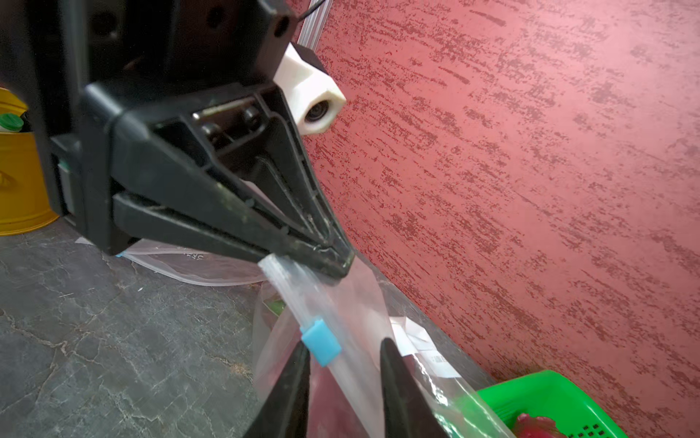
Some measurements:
Tell me how much farther the gripper must advance to line up with the basket at (540, 394). Measure in cm.
15.1
Relative to the hand, does the basket at (540, 394) fall on the left or right?
right
